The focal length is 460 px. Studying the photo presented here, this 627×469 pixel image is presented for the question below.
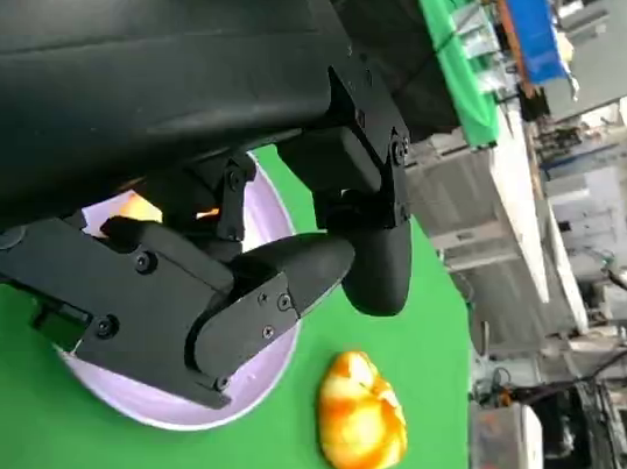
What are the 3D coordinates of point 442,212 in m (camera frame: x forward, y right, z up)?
(1.345, 0.381, 0.066)

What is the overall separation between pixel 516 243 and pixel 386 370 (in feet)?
2.975

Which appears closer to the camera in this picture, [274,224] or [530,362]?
[274,224]

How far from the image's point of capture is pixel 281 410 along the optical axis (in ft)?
1.109

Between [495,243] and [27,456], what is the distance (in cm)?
133.7

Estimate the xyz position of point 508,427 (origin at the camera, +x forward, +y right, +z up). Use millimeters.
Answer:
(1942, 854, -852)

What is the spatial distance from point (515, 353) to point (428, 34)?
7.159 ft

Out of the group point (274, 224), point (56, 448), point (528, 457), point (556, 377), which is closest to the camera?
point (56, 448)

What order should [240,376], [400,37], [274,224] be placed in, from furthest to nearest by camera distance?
[400,37], [274,224], [240,376]

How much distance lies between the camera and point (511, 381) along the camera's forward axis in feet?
8.127

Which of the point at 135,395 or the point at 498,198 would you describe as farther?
the point at 498,198

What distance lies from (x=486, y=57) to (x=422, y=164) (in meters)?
0.280

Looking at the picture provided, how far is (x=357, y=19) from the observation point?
0.901 metres

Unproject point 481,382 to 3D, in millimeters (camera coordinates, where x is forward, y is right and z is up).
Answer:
(2499, 941, -832)

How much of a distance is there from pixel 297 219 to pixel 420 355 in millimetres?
264

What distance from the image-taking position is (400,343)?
52.9 centimetres

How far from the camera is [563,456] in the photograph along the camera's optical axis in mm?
2427

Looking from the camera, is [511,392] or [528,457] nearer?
[528,457]

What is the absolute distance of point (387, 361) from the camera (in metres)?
0.491

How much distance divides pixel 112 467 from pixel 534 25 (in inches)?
41.76

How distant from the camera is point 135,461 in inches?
9.33

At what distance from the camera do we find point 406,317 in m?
0.562

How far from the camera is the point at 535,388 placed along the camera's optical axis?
7.699 feet
